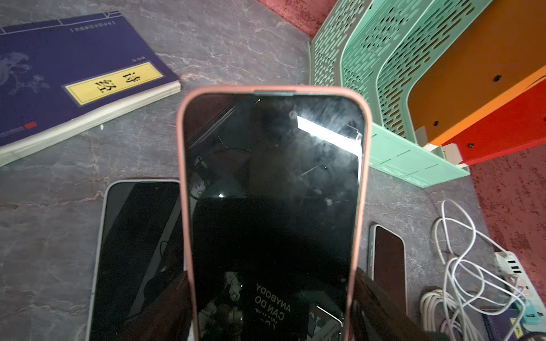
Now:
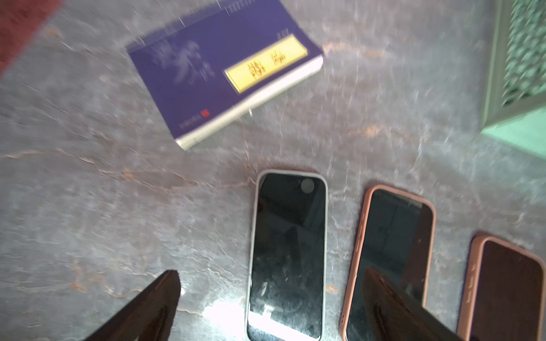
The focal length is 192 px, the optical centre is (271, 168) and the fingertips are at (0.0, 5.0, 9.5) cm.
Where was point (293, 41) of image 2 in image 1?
[148, 67]
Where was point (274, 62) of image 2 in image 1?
[126, 81]
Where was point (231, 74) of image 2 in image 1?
[73, 89]
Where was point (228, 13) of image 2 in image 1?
[72, 30]
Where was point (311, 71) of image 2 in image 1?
[169, 91]
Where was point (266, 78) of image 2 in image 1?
[116, 94]
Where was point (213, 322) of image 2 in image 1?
out of view
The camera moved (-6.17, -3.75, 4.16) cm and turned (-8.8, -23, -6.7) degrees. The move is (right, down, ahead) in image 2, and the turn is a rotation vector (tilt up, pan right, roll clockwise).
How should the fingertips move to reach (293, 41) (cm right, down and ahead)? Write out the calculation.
Same point in image 1: (148, 67)
Lens distortion: small
Corrected for the turn = (148, 67) rotated by (8.8, 23, 6.7) degrees = (245, 35)
Parallax in x = 245 - 293 = -48 px
Pixels from centre = 245 - 271 = -26 px
Depth = (focal length * move right - pixels from centre * move ahead) / parallax = (192 * (-6.17) - (-26) * 4.16) / (-48) = (-1184.64 - (-108.16)) / (-48) = -1076.48 / (-48) = 22.4 cm
Right of the camera ~ 2.6 cm
Down from the camera ~ -14.0 cm
Offset = (right, down, depth) - fingertips = (2.6, -14.0, 22.4) - (0.0, 5.0, 9.5) = (2.6, -19.0, 12.9) cm
Would closing now pinch that exact spot? no
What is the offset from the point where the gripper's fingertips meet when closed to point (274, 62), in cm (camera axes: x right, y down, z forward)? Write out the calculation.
Same point in image 1: (126, 81)
Lens distortion: small
Corrected for the turn = (126, 81) rotated by (8.8, 23, 6.7) degrees = (227, 51)
Parallax in x = 227 - 274 = -47 px
Pixels from centre = 227 - 271 = -44 px
Depth = (focal length * move right - pixels from centre * move ahead) / parallax = (192 * (-6.17) - (-44) * 4.16) / (-47) = (-1184.64 - (-183.04)) / (-47) = -1001.6 / (-47) = 21.3 cm
Right of the camera ~ 0.4 cm
Down from the camera ~ -11.1 cm
Offset = (right, down, depth) - fingertips = (0.4, -11.1, 21.3) - (0.0, 5.0, 9.5) = (0.4, -16.1, 11.8) cm
Would closing now pinch that exact spot? no
